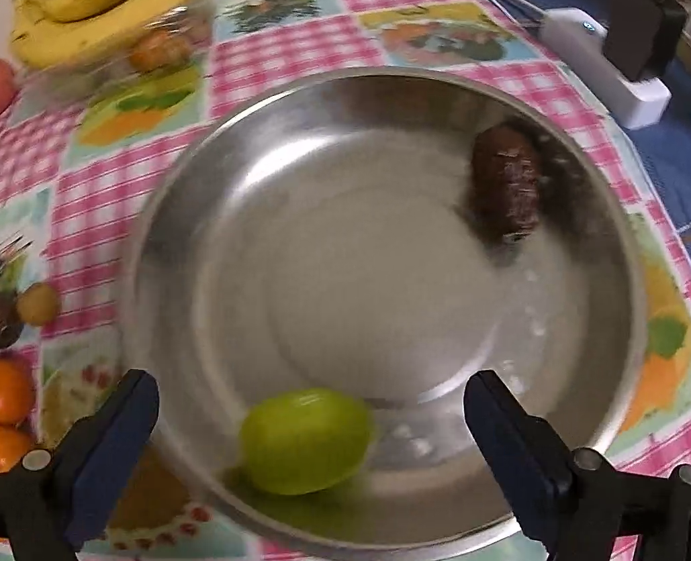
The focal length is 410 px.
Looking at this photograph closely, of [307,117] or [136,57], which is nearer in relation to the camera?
[307,117]

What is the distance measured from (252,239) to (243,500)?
0.128m

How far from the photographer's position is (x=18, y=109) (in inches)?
12.42

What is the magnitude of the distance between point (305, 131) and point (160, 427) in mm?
170

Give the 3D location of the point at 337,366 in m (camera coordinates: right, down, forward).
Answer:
(-0.003, 0.038, 0.179)

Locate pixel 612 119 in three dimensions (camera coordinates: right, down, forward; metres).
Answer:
(0.182, -0.104, 0.218)

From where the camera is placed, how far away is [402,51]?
0.259 metres

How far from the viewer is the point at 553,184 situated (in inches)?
7.46

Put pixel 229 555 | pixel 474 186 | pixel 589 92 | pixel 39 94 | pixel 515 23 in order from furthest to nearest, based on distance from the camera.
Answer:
pixel 515 23 > pixel 39 94 > pixel 589 92 > pixel 474 186 > pixel 229 555

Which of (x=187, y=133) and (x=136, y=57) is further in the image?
(x=136, y=57)

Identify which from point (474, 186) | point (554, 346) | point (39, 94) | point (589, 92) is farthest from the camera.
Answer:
point (39, 94)

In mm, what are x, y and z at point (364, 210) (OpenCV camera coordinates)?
(10, -36, 212)

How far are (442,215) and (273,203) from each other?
0.090 m

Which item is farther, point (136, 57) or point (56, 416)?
point (136, 57)

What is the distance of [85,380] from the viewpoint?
0.182 meters

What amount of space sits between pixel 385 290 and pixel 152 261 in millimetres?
111

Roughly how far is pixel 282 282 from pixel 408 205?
0.076m

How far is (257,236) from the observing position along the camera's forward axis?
20.9 centimetres

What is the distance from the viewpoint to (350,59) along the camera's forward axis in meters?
0.256

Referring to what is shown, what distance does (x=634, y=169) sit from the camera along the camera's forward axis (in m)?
0.208

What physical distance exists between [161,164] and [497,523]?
0.258m

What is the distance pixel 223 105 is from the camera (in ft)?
0.817

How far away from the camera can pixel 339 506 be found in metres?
0.143
